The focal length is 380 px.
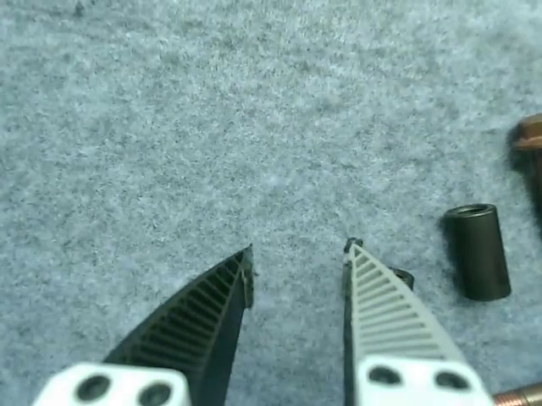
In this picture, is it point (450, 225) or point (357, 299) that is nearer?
point (357, 299)

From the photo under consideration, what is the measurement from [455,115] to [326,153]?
0.168 feet

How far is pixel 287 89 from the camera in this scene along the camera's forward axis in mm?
150

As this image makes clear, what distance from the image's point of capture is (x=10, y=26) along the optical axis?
154 mm

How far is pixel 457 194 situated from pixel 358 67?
6.3cm

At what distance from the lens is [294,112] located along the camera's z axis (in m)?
0.151

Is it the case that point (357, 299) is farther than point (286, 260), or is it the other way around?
point (286, 260)

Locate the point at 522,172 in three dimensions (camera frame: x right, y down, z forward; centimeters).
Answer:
(9.8, -1.1, 14.9)

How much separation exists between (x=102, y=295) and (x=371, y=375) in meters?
0.131

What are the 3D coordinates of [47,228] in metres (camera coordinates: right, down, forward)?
(-0.094, 0.012, 0.163)

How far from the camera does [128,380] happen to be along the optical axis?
73 mm

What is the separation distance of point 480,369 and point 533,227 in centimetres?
6.3

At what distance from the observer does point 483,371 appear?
160 mm

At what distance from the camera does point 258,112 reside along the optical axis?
0.498 ft

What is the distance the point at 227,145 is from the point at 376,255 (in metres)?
0.076

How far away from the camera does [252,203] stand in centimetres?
15.6

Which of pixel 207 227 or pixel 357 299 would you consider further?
pixel 207 227

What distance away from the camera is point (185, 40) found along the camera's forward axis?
15.0 centimetres

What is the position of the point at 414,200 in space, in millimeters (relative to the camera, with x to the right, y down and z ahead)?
(57, 0, 153)

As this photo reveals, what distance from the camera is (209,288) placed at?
4.40 inches
